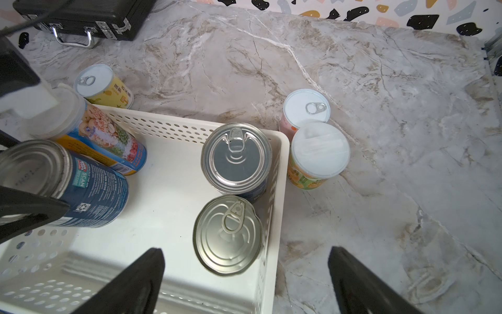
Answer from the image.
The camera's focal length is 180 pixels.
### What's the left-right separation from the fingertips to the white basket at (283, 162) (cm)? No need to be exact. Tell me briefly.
Should be 4cm to the right.

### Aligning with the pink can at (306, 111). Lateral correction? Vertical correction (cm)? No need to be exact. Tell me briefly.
9cm to the right and 2cm up should do it.

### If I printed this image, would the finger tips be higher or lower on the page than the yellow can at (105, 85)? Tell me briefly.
In the image, the finger tips appear lower than the yellow can at (105, 85).

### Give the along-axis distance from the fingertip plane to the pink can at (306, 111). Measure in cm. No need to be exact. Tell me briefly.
It's 22cm.

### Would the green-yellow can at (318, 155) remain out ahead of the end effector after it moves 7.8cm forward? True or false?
True

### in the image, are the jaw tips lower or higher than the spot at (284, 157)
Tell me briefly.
In the image, the jaw tips appear lower than the spot at (284, 157).

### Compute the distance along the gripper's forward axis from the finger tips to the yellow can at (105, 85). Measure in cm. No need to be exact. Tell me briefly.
Estimated 28cm.

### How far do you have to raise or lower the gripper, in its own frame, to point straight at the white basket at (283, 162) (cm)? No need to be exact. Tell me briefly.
Go 2cm down.

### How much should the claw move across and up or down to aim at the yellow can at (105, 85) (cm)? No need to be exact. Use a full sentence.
Move 27cm to the left and 5cm up to align with the yellow can at (105, 85).

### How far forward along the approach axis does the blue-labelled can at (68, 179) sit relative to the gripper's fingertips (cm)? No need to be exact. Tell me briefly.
9cm or so.

